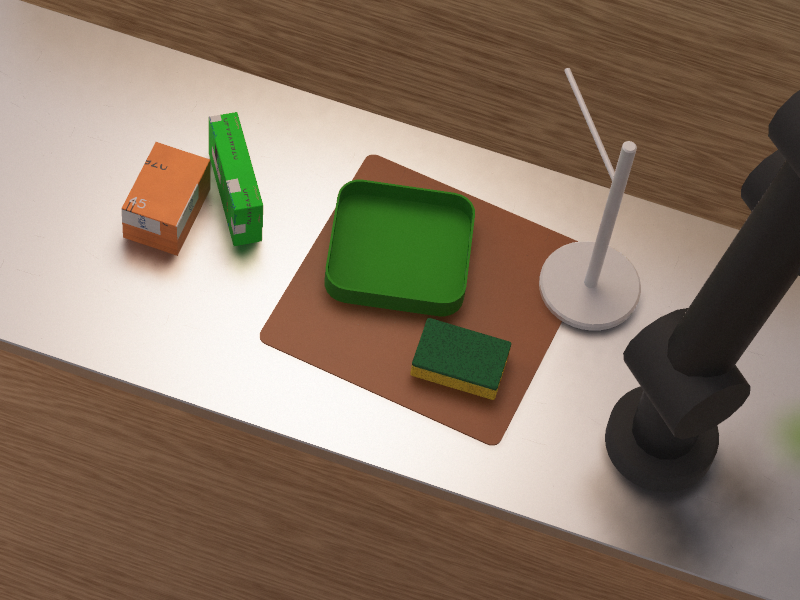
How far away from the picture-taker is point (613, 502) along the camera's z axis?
265.9 centimetres

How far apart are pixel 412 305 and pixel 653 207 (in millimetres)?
383

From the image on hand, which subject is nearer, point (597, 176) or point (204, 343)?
point (204, 343)

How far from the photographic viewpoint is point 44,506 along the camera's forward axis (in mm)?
3296

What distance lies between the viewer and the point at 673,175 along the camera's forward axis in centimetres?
328.2

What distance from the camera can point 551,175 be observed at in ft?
9.58

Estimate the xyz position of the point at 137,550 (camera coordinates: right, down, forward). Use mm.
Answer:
(-405, 386, 3268)

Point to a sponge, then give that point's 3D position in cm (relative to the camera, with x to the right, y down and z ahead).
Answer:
[460, 358], at (7.7, 7.5, 271.3)

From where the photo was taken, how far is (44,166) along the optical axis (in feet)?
9.39

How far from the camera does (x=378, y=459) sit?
104.95 inches

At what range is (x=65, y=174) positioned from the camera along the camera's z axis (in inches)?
112.52

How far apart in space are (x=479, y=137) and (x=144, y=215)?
78.2cm

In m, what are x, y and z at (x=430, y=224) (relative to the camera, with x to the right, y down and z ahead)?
(0.041, -0.102, 2.853)

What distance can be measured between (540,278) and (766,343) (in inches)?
12.23

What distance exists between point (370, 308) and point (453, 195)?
0.20 meters

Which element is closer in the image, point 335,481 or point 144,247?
point 144,247

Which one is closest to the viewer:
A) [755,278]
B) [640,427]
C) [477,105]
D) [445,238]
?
[755,278]

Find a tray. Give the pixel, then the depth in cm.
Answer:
(400,248), 282.9 cm

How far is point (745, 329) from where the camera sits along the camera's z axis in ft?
7.96
